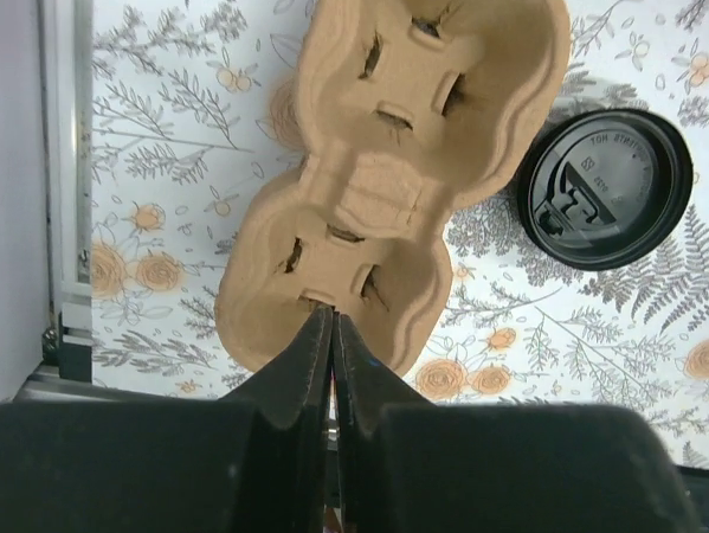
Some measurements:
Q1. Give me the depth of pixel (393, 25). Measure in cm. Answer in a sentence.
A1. The depth of pixel (393, 25) is 21.8 cm.

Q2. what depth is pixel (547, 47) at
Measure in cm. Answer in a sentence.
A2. Measured from the camera, pixel (547, 47) is 19.1 cm away.

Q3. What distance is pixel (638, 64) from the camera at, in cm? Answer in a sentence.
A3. The range from the camera to pixel (638, 64) is 27.1 cm.

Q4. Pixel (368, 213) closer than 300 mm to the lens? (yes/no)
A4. Yes

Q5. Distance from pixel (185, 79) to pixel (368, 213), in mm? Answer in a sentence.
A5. In the real scene, pixel (368, 213) and pixel (185, 79) are separated by 135 mm, point to point.

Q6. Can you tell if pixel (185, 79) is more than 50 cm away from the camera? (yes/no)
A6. No

